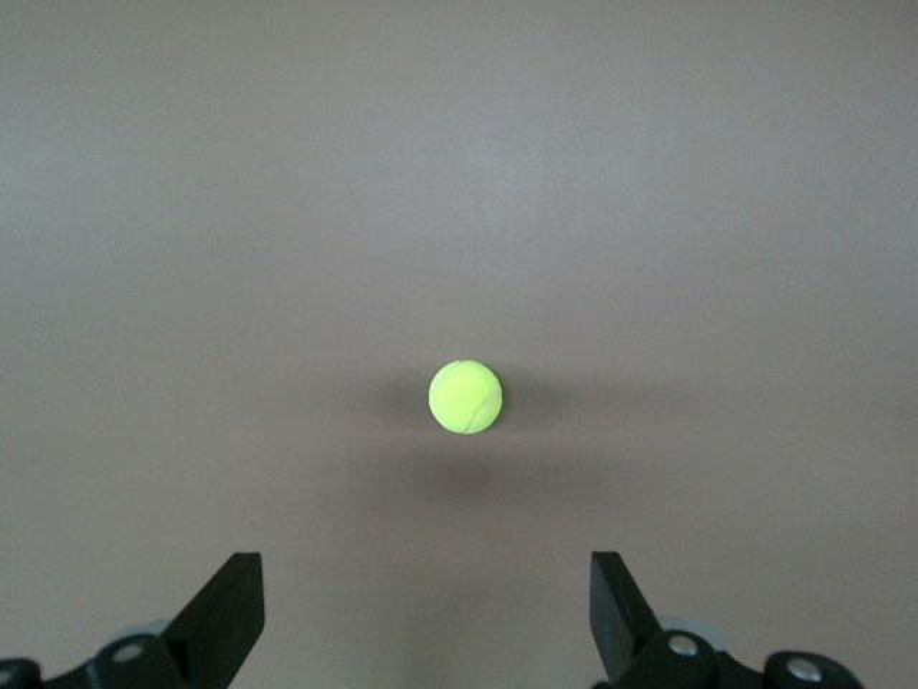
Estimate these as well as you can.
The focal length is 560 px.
[INFO] the tennis ball @ (466, 401) axial distance ahead of gripper: 31.8 centimeters
[INFO] the tennis ball @ (466, 401) side-to-side offset relative to the gripper: 1.3 centimeters to the right
